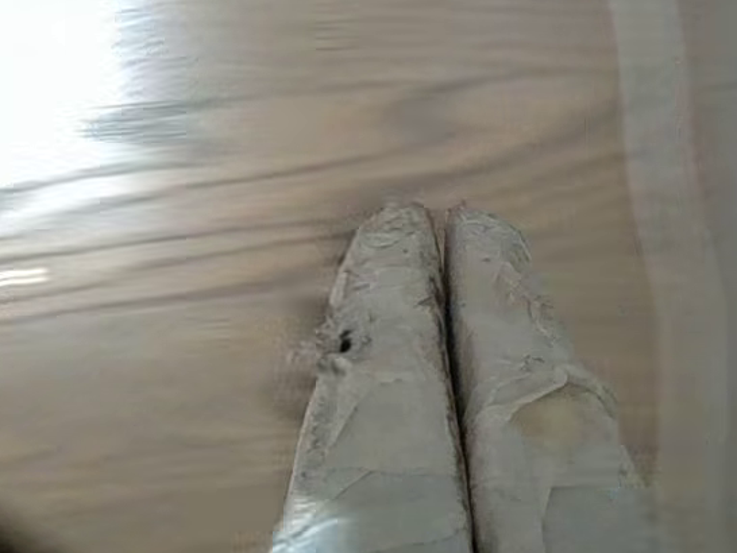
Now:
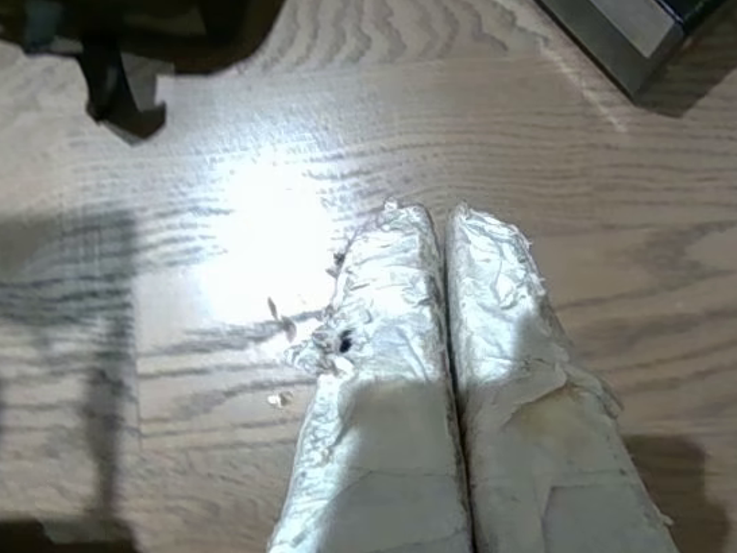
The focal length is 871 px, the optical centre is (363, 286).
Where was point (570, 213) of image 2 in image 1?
[324, 69]
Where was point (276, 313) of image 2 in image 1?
[9, 181]
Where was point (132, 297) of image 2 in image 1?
out of view
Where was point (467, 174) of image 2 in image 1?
[215, 24]
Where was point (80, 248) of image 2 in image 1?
out of view
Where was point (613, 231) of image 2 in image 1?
[368, 88]
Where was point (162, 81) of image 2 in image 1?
out of view
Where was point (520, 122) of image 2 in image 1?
out of view
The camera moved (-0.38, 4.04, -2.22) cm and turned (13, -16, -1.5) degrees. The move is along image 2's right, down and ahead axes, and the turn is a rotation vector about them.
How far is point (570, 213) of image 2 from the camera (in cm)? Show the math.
Same point in image 1: (324, 69)
Lens distortion: small
With the camera's turn undone = (324, 69) rotated by (-13, 16, 1.5) degrees = (573, 271)
Parallax in y = 271 - 213 = 58 px
Pixels from centre = 271 - 286 = -15 px
Depth = (focal length * move down - pixels from centre * move ahead) / parallax = (871 * 4.04 - (-15) * (-2.22)) / 58 = (3518.84 - 33.3) / 58 = 3485.54 / 58 = 60.1 cm
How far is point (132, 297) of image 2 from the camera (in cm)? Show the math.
Same point in image 1: out of view, so can't triangulate
Depth by eye: about 61.3 cm
